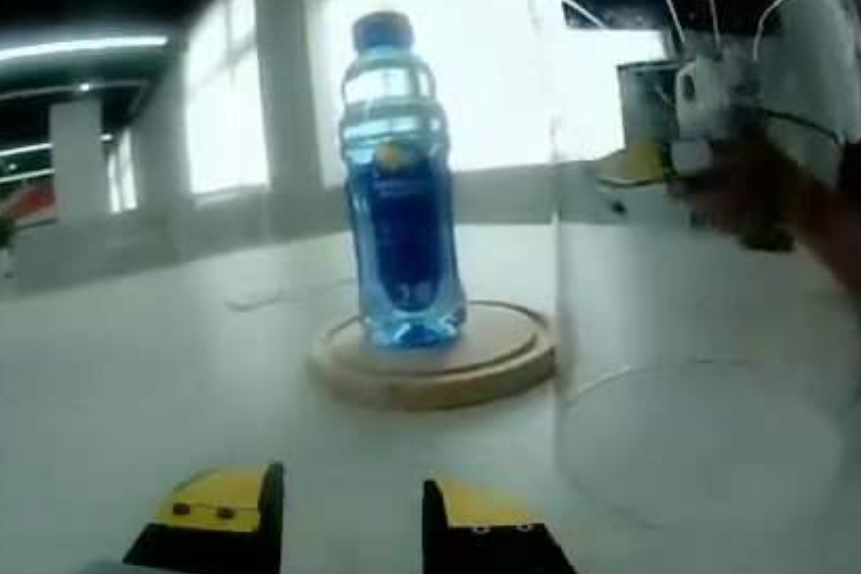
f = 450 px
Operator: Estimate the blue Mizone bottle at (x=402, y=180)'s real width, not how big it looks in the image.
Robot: Roughly 6.4 cm
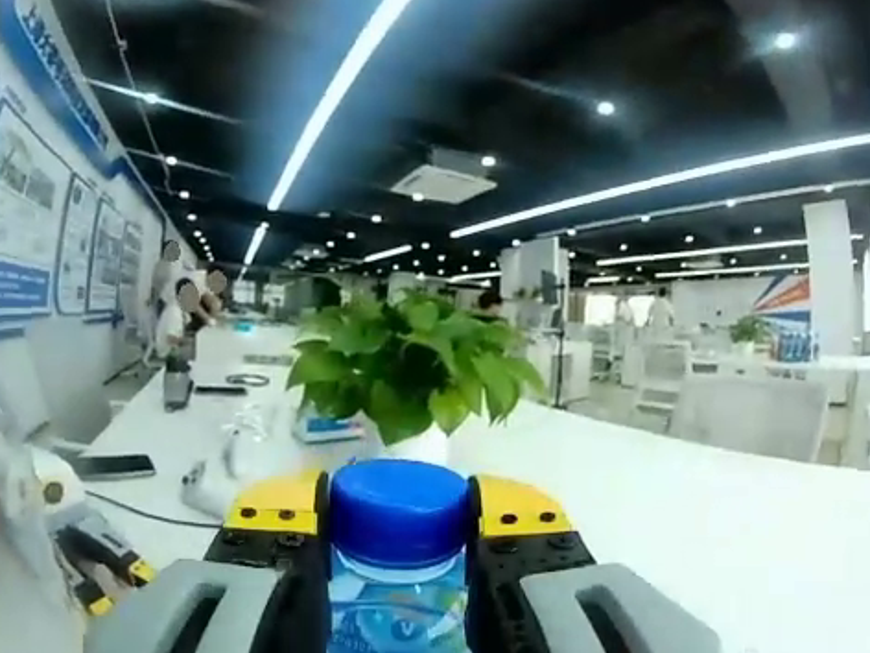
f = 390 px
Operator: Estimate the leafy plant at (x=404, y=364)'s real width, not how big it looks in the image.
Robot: Roughly 20.2 cm
